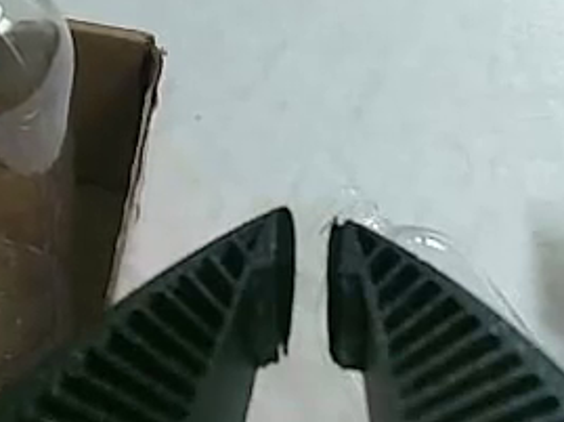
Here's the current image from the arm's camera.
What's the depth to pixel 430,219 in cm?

Estimated at 27.3 centimeters.

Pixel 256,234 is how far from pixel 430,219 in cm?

Estimated: 14.7 centimeters.

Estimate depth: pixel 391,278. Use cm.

The depth is 12.3 centimeters.

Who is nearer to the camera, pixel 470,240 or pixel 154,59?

That's pixel 154,59.

